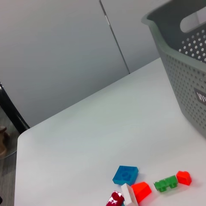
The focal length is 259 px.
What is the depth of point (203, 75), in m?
0.30
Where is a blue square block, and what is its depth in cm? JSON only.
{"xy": [126, 175], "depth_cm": 40.0}
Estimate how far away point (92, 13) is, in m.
0.74
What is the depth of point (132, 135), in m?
0.49
